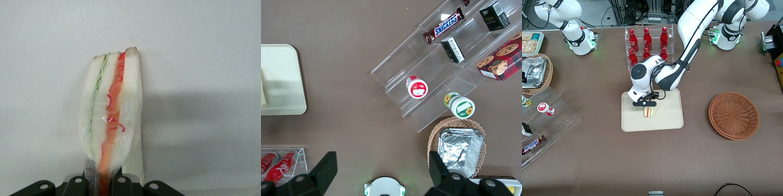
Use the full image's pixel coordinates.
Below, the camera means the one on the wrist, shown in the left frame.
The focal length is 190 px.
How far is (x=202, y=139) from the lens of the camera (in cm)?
21.7

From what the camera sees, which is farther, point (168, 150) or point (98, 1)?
point (168, 150)

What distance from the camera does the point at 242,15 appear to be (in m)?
0.195

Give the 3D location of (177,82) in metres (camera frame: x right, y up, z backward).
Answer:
(0.049, 0.016, -0.207)

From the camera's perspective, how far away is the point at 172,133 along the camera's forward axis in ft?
0.709

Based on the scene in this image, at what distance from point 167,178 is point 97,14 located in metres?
0.197

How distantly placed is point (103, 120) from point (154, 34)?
110 millimetres

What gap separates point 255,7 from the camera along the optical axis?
0.194 meters

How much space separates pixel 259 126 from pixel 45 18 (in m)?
0.255

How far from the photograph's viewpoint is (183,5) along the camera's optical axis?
194 mm

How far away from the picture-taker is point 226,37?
19.9cm

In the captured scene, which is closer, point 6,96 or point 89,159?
point 89,159

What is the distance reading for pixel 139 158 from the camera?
0.172 m

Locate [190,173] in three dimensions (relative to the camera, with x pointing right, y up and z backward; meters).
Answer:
(0.069, -0.088, -0.224)

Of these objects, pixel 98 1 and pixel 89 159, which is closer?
pixel 89 159

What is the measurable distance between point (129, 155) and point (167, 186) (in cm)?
3.5

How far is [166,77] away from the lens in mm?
206

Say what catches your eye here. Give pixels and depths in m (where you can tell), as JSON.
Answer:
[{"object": "sandwich", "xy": [111, 115], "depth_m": 0.139}, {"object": "tray", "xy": [219, 56]}]
